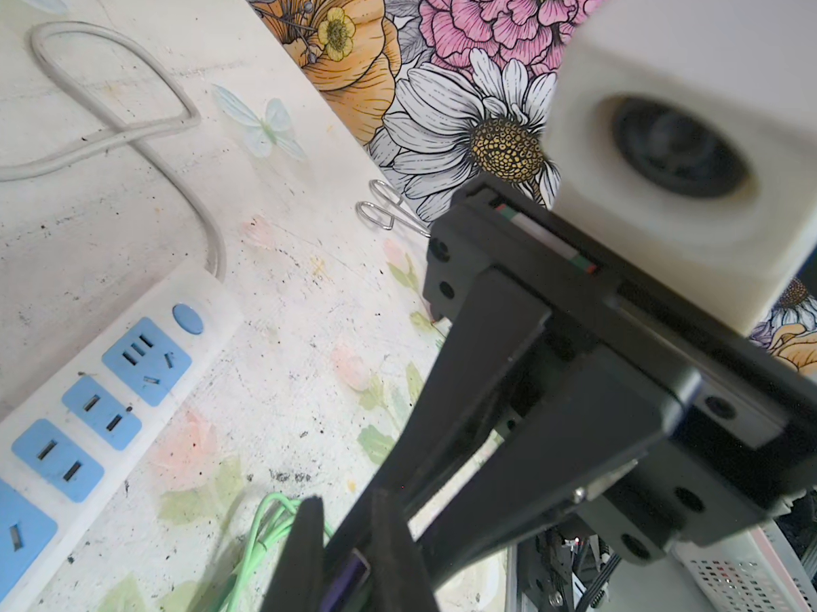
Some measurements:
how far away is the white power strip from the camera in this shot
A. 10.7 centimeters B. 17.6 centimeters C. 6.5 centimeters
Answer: B. 17.6 centimeters
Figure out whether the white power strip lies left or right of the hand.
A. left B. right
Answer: A. left
